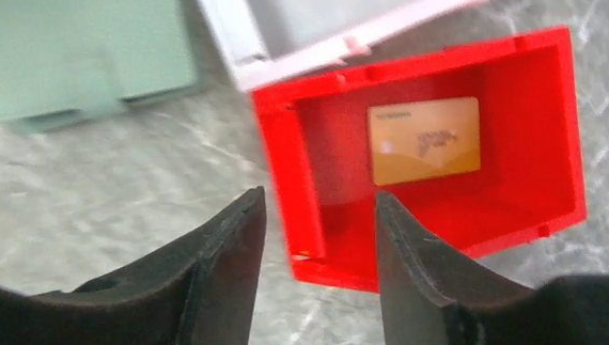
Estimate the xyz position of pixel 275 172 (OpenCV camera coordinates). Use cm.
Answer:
(-1.7, 0.0, 27.6)

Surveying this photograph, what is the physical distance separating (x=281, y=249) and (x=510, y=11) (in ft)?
0.782

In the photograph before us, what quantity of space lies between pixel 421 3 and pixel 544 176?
14.4cm

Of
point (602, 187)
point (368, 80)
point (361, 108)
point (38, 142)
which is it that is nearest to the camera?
point (368, 80)

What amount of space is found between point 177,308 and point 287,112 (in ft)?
0.644

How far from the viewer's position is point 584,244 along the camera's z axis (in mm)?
377

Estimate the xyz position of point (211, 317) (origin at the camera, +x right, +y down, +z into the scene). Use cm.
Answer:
(-1.7, 2.6, 8.6)

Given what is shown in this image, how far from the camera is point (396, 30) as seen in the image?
0.228 m

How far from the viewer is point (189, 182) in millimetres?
297

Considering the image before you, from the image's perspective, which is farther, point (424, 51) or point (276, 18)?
point (424, 51)

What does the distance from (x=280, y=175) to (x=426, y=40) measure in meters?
0.143

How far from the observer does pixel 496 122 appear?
325 millimetres

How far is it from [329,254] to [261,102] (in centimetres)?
10.3

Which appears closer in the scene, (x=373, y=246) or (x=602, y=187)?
(x=373, y=246)

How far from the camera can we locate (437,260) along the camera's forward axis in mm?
89

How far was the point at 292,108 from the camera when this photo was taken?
257mm

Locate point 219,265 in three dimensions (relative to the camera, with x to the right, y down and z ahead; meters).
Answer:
(-0.016, 0.018, 0.091)

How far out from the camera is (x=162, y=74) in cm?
25.0

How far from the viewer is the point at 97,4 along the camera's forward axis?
9.67 inches

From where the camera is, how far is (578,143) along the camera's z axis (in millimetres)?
264

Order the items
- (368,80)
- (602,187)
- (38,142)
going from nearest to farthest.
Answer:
(368,80)
(38,142)
(602,187)

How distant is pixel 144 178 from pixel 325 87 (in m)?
0.131

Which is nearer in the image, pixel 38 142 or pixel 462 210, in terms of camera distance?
pixel 38 142
